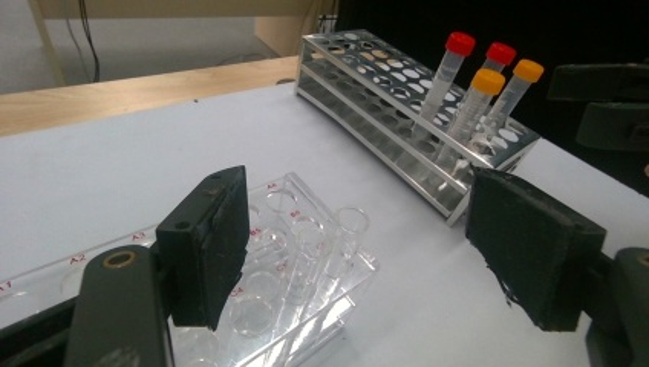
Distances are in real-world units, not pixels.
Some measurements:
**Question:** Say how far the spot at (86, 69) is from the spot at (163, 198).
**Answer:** 1.720 m

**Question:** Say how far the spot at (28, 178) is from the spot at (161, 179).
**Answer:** 0.091 m

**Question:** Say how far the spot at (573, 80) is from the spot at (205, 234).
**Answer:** 0.277 m

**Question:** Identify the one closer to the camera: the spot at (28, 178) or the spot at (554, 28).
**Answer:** the spot at (28, 178)

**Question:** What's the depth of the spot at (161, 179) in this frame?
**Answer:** 0.272 m

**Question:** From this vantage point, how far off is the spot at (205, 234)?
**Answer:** 0.069 m

